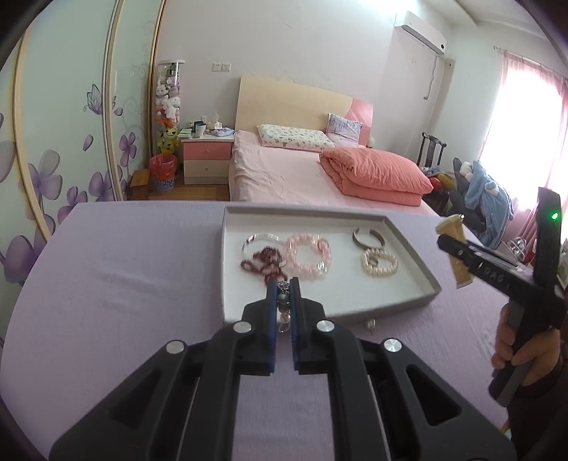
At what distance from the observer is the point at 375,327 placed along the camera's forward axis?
252 millimetres

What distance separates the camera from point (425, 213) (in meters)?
1.306

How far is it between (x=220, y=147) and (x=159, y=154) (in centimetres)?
60.5

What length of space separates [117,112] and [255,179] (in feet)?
3.734

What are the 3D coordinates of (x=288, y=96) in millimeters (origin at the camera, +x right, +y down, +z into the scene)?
(45, -1308, 1837)

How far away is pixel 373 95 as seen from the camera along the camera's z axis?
2017mm

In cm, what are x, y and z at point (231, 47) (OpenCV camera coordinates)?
(-48.8, -172.0, 145.1)

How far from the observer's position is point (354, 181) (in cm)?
118.5

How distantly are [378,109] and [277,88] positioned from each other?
1250mm

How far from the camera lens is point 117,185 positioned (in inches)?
47.43

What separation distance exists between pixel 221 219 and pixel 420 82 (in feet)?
10.362

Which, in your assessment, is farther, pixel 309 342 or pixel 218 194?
pixel 218 194

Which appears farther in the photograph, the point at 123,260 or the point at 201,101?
the point at 201,101

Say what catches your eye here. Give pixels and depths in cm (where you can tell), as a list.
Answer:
- lilac tablecloth [117, 270]: 24.1 cm
- pink bead bracelet [308, 256]
- grey metal cuff [369, 237]: 41.1 cm
- clear bangle [261, 237]
- shallow white cardboard tray [415, 261]: 34.2 cm
- dark red bead bracelet [263, 264]

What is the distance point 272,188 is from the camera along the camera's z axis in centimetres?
115.3

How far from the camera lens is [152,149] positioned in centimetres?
180.5

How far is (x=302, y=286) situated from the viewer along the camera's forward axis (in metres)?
0.290

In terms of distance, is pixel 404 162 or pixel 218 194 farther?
pixel 218 194
